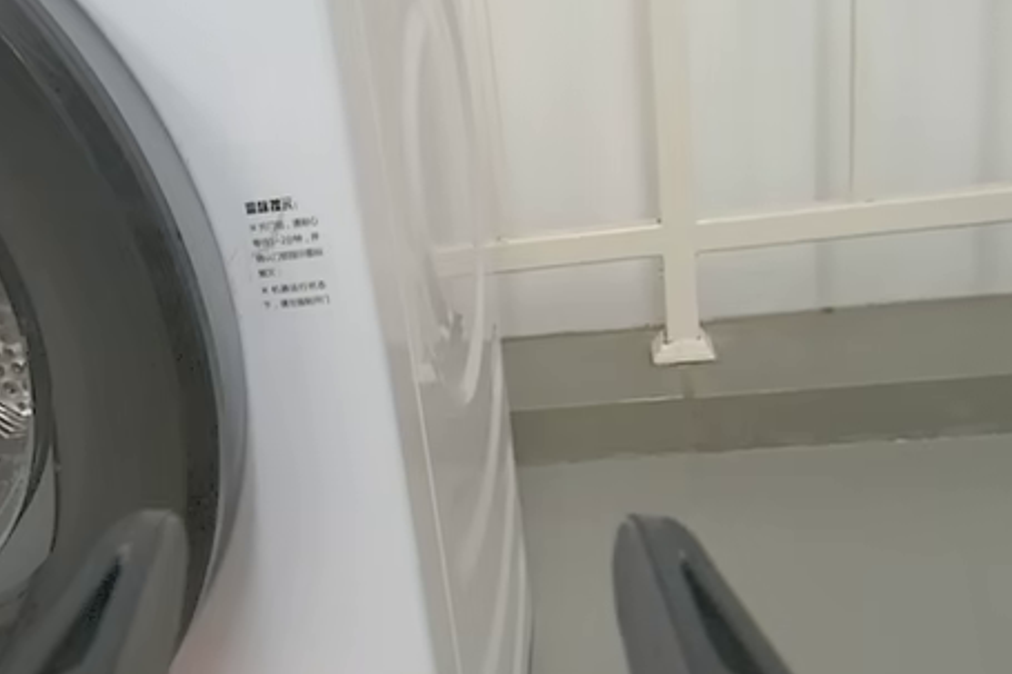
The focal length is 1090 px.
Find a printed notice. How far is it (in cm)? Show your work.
Location: (281, 228)
Opposite edges: (281, 198), (293, 309)
Apparent size = √((293 − 281)² + (309 − 198)²) = 112 px
Real size ≈ 4.7 cm
Depth = focal length × real size / apparent size = 1090 × 4.7 / 112 = 45.7 cm
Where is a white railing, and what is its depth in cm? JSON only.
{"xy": [686, 232], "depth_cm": 138.3}
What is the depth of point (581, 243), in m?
1.431
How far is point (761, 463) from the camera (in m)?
1.314
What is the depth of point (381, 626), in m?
0.545
